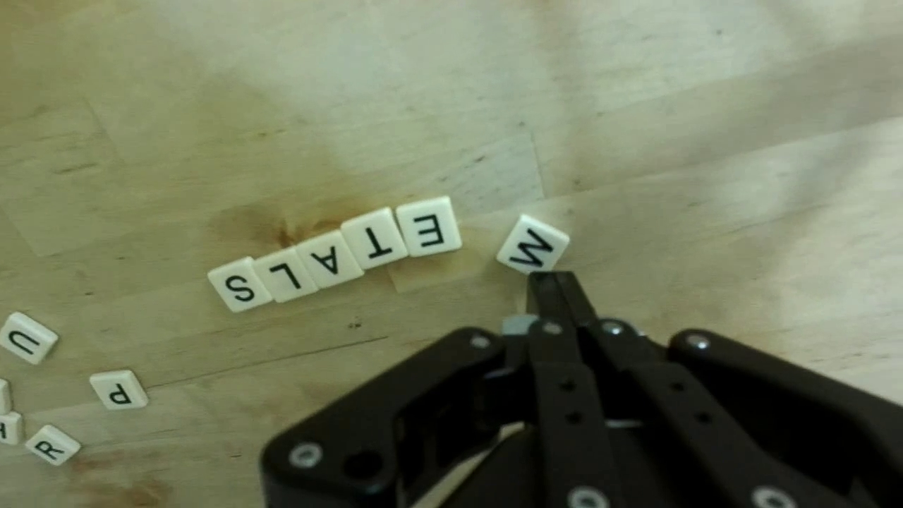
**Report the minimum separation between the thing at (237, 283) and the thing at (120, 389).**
6 cm.

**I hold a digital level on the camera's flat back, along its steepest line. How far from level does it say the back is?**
28 deg.

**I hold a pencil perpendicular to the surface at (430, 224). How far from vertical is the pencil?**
1 deg.

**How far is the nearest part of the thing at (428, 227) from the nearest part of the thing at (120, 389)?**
14 cm.

